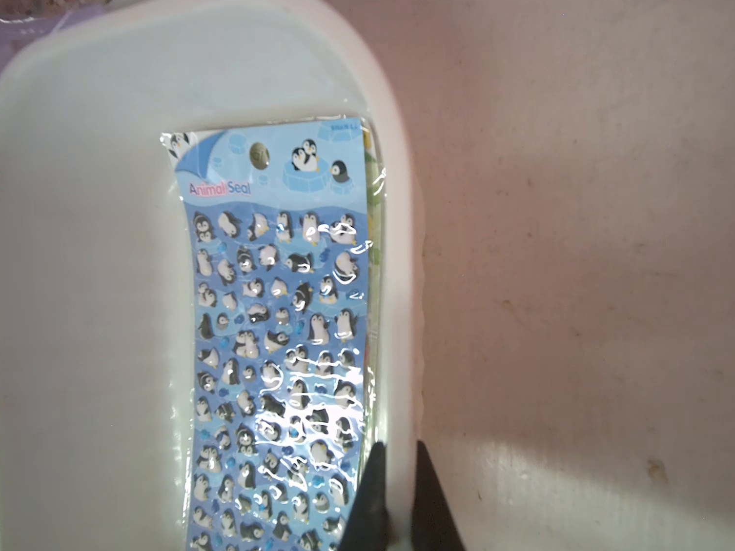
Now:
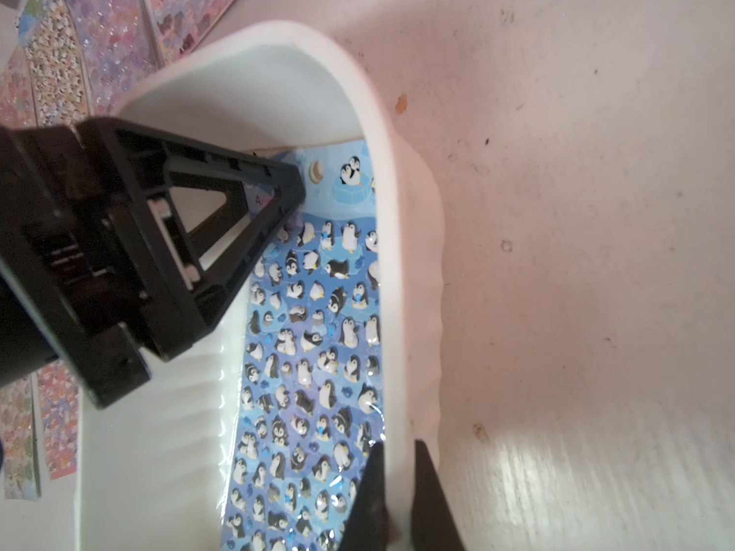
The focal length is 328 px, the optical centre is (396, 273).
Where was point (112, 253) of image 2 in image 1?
moved
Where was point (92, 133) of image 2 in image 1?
moved
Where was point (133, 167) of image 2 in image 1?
moved
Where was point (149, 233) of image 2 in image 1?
moved
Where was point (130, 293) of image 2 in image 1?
moved
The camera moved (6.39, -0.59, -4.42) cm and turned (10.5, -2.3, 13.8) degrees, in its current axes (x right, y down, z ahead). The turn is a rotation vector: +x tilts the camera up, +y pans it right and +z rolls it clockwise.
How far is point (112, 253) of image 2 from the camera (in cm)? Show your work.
Same point in image 1: it moved, so can't triangulate
Estimated depth: about 10.2 cm
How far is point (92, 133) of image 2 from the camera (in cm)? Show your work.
Same point in image 1: it moved, so can't triangulate
Estimated depth: about 9.7 cm
